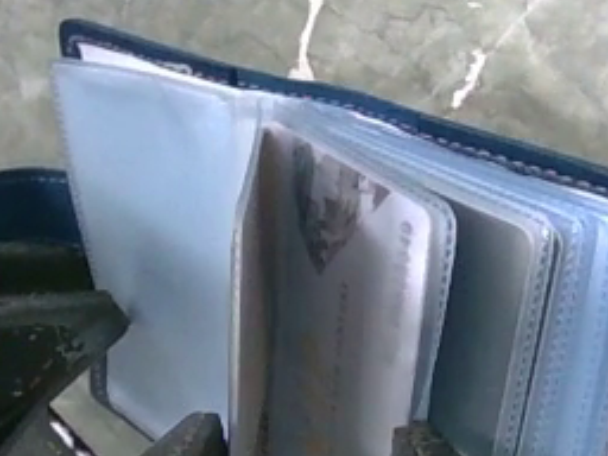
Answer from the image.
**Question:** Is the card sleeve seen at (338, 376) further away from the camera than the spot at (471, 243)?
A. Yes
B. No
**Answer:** A. Yes

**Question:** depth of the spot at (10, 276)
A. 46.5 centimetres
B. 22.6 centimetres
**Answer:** B. 22.6 centimetres

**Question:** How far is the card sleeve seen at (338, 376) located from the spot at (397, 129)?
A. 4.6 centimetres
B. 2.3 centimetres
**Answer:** A. 4.6 centimetres

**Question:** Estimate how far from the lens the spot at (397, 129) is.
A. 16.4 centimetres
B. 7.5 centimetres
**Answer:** A. 16.4 centimetres

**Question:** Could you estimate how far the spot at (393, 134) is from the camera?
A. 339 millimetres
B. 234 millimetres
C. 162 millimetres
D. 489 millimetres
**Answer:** C. 162 millimetres

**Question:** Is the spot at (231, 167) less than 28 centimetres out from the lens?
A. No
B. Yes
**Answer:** B. Yes

